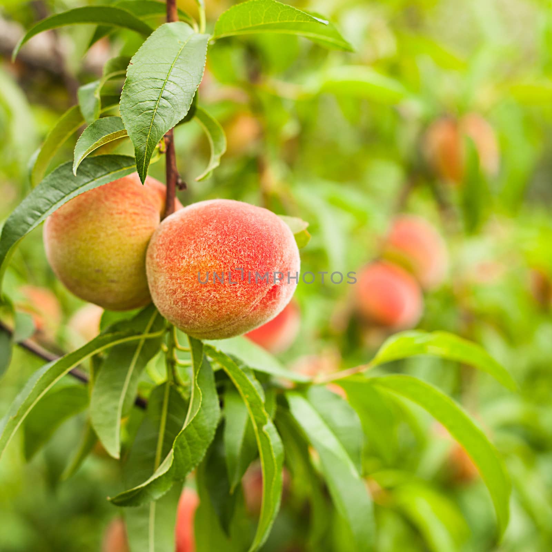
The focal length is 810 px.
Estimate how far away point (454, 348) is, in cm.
48.1
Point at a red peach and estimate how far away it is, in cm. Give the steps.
Position in the image: (223, 258)
Opposite edges: (148, 281), (298, 253)
Span in pixels = √((298 − 148)² + (281 − 253)²) = 153 px
Physical span ≈ 7.0 cm
Distance = focal length × physical span ÷ span in pixels = 810 × 7.0 ÷ 153 = 37.1 cm
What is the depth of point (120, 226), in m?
0.393
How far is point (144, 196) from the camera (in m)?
0.403
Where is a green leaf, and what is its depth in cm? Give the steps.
Position in the image: (186, 438)
Opposite edges: (145, 503), (211, 368)
Span in pixels = √((211 − 145)² + (503 − 368)²) = 150 px
Physical span ≈ 6.8 cm
Distance = focal length × physical span ÷ span in pixels = 810 × 6.8 ÷ 150 = 36.7 cm
